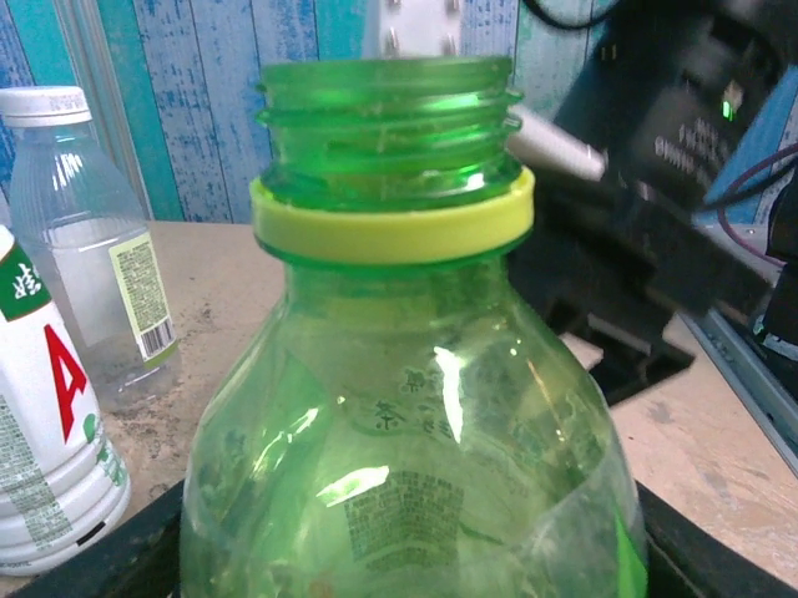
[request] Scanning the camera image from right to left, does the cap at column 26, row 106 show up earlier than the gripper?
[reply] no
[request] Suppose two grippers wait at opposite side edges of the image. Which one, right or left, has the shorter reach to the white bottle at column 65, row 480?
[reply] left
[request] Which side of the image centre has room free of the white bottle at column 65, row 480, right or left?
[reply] right
